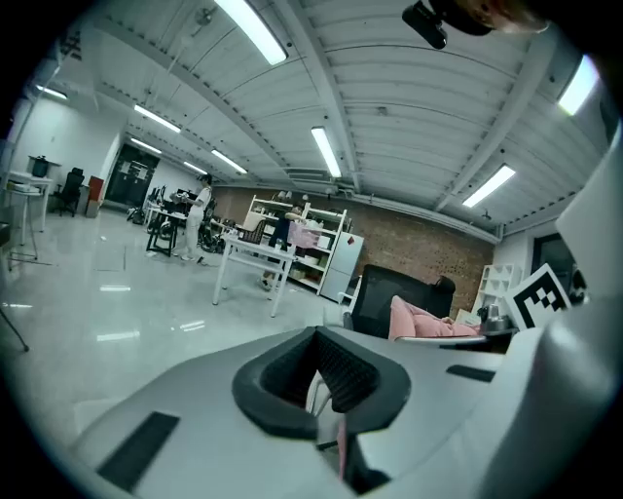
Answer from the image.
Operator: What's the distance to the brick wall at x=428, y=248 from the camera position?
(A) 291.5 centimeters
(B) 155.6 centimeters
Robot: A
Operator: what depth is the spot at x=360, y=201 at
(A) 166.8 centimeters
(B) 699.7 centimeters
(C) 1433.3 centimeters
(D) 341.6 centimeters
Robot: D
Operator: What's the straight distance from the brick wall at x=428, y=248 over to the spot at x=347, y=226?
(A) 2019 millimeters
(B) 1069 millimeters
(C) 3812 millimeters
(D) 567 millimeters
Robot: A
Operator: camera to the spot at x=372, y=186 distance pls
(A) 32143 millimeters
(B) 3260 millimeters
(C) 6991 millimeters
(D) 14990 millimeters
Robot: B
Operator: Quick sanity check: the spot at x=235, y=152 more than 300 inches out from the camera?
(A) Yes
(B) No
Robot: B
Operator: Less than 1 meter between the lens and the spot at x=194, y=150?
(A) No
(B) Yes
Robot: A
